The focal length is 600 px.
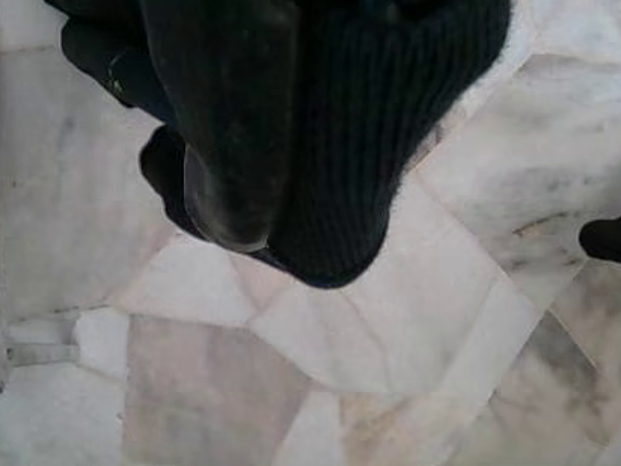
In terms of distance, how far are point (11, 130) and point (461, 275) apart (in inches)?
23.71

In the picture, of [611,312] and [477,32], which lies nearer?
[477,32]

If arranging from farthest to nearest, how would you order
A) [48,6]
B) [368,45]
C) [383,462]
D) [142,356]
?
[383,462], [142,356], [48,6], [368,45]

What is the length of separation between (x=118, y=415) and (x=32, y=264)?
0.805 feet

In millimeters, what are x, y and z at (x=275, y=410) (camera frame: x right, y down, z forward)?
(-52, 258, 862)

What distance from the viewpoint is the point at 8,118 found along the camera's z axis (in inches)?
24.54

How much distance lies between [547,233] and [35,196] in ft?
2.221

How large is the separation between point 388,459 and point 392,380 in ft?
0.498

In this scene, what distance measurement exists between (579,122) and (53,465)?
84.2cm

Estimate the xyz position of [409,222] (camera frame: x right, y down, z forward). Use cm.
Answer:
(12.8, -1.4, 80.7)

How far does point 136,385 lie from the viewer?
0.784m

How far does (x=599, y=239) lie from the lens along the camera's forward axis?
74.3 cm

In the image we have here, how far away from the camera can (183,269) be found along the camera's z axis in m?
0.743

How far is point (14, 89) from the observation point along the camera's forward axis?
24.26 inches

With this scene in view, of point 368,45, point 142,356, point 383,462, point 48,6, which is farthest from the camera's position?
point 383,462

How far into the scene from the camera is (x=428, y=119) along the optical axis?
100mm

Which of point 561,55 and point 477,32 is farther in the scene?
point 561,55

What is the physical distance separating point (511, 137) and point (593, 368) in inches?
17.52

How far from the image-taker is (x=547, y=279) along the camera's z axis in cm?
90.7

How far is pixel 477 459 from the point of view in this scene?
1009 mm

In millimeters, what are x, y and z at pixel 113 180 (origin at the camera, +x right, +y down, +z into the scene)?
(-224, -60, 679)

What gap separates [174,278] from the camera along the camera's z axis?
0.744m

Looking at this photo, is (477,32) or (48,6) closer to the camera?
(477,32)
